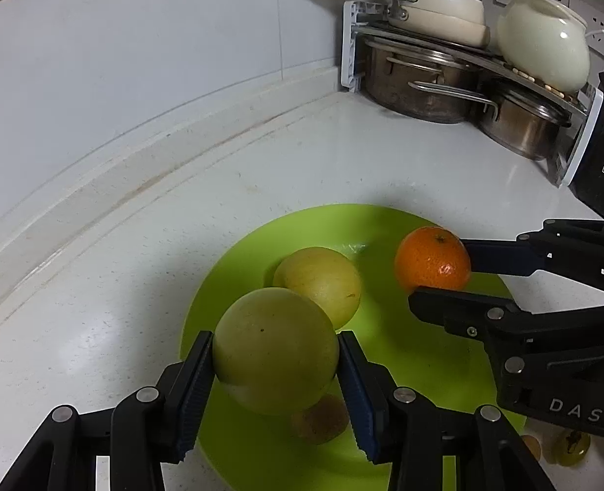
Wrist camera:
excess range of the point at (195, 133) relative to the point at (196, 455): 17.6 cm
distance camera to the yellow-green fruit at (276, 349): 8.7 cm
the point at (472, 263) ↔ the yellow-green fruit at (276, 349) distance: 12.2 cm
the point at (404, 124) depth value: 39.3 cm
